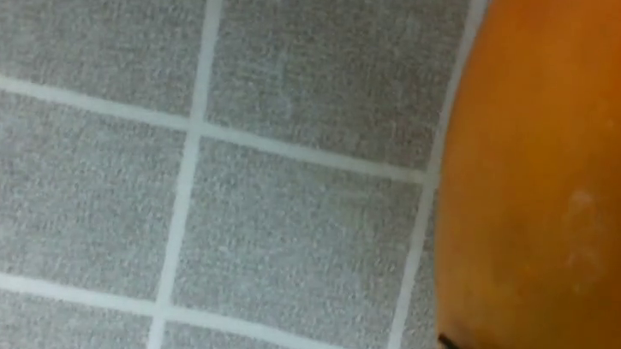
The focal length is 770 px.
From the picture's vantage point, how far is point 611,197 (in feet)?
0.30

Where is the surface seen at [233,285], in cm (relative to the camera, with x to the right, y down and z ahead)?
(-1.6, 2.3, 16.1)

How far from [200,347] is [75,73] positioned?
6.1 centimetres

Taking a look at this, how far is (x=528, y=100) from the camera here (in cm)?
9.8

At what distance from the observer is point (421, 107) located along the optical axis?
15.8 cm

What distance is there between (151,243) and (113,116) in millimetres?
26

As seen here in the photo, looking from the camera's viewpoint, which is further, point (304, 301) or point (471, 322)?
point (304, 301)

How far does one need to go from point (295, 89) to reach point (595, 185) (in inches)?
3.00

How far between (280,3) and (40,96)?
50mm

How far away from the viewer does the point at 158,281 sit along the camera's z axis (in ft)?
0.53

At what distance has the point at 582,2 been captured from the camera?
9.6cm

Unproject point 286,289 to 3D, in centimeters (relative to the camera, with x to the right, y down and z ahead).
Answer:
(-0.5, 2.4, 16.2)

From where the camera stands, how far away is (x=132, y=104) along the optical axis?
154mm

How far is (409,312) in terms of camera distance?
164mm

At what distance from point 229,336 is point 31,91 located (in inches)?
2.47

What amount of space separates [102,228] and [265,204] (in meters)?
0.03

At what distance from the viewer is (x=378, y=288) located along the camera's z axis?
0.16 metres

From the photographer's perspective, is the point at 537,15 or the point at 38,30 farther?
the point at 38,30

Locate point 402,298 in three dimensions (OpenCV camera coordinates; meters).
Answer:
(0.020, 0.027, 0.163)

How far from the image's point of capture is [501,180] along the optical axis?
100 millimetres

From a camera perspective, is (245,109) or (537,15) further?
(245,109)
